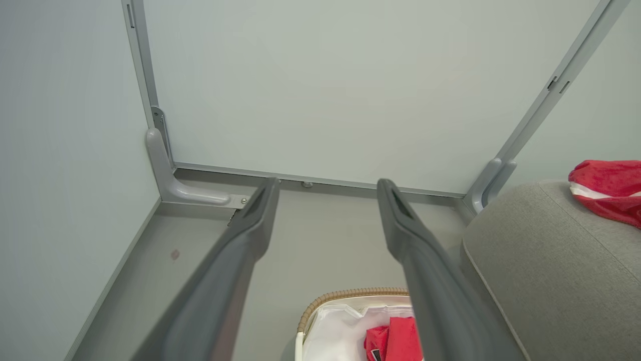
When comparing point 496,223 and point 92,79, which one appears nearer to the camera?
point 92,79

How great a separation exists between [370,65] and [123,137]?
50.9cm

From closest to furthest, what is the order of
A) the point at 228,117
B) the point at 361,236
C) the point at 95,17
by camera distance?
the point at 95,17 < the point at 228,117 < the point at 361,236

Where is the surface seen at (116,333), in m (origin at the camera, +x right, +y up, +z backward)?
(-0.363, -0.287, -0.409)

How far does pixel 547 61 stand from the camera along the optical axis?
587 millimetres

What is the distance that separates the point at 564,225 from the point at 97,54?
2.545 ft

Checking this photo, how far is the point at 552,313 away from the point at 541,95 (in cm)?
56.3

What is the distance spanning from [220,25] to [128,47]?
0.577ft

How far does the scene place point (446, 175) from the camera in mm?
788

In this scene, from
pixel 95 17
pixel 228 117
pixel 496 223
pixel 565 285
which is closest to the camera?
pixel 95 17

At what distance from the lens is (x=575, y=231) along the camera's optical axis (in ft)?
1.281

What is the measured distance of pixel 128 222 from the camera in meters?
0.443

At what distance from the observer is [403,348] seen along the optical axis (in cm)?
34.7

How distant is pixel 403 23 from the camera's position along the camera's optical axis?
51.0 cm

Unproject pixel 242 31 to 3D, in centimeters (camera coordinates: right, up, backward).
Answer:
(-16.0, 28.8, -49.1)

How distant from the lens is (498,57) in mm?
572

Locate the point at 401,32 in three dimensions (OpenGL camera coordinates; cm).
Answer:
(17.5, 30.1, -52.1)

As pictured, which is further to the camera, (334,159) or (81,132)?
(334,159)

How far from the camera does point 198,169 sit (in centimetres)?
69.1

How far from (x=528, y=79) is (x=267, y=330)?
859 mm

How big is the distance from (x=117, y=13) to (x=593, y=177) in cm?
82.8

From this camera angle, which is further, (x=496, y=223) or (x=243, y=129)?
(x=243, y=129)

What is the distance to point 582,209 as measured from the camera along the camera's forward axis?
40.9cm
